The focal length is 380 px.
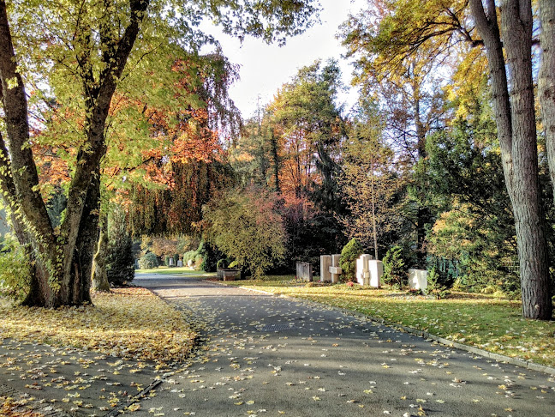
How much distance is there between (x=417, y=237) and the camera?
77.8 ft

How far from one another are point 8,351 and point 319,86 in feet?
94.3

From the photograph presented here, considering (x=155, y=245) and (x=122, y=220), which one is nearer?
(x=122, y=220)

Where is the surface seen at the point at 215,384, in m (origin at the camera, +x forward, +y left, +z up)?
(4.80, 0.78, -2.21)

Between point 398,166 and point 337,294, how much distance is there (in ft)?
39.1

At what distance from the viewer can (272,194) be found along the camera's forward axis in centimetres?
2339

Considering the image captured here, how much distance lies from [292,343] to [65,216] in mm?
7062

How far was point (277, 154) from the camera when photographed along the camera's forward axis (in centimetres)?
3066

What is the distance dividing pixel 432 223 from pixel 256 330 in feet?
58.7

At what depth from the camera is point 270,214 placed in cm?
2120

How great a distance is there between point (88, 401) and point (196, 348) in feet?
9.37

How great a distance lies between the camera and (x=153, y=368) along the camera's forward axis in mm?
5520

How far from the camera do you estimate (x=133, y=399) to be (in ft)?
14.2

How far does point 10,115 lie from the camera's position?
9.31m

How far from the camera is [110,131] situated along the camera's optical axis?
38.7 feet

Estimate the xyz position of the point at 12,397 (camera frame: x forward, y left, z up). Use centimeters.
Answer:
(376, 261, -186)

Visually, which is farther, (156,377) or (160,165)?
(160,165)

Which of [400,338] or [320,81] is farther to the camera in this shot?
[320,81]

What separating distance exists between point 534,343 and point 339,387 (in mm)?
4143

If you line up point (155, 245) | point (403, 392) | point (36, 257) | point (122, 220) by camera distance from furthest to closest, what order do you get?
point (155, 245), point (122, 220), point (36, 257), point (403, 392)

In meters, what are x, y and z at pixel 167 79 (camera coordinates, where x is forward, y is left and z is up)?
(11.13, 3.20, 3.75)

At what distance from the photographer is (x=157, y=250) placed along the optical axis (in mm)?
43875

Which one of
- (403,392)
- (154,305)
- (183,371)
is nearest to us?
(403,392)
